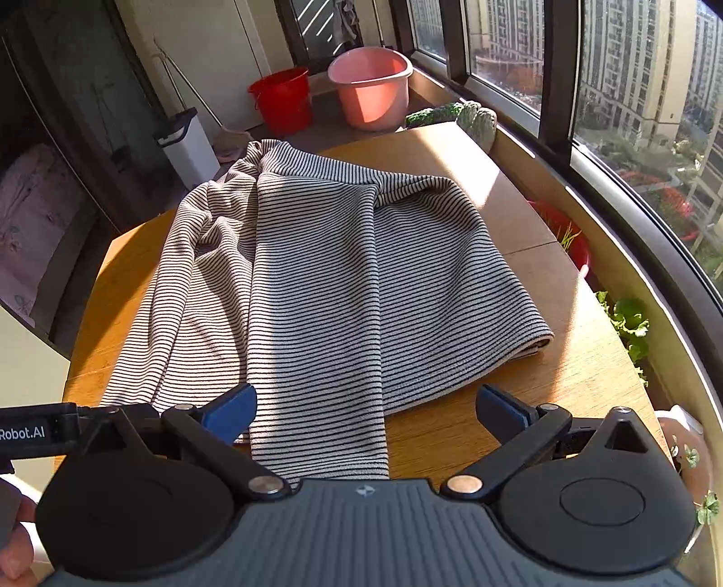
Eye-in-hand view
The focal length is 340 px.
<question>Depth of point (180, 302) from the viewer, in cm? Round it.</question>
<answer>Roughly 29 centimetres</answer>
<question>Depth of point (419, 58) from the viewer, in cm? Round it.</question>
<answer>Roughly 149 centimetres</answer>
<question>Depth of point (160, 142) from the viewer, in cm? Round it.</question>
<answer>Roughly 120 centimetres</answer>
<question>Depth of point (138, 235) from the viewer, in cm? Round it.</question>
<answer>Roughly 43 centimetres</answer>
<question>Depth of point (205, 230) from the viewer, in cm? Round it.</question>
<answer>Roughly 34 centimetres</answer>
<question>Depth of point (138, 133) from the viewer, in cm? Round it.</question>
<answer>Roughly 137 centimetres</answer>
